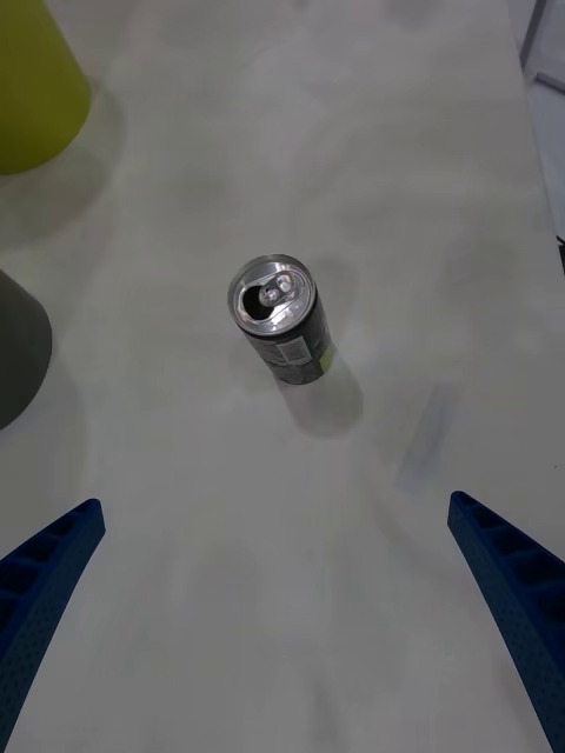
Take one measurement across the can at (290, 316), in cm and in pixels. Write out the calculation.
Physical size ~ 4.9 cm
Endpoints: (247, 338), (321, 301)
Apparent size = sqrt((321 - 247)**2 + (338 - 301)**2) = 83 px
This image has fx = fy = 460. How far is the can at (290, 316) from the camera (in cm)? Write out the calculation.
Depth = focal length * physical size / apparent size = 460 * 4.9 / 83 = 27.2 cm
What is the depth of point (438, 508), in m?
0.312
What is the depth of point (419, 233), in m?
0.375
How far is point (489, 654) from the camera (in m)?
0.282
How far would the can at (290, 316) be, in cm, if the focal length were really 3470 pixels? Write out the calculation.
Depth = focal length * physical size / apparent size = 3470 * 4.9 / 83 = 204.9 cm
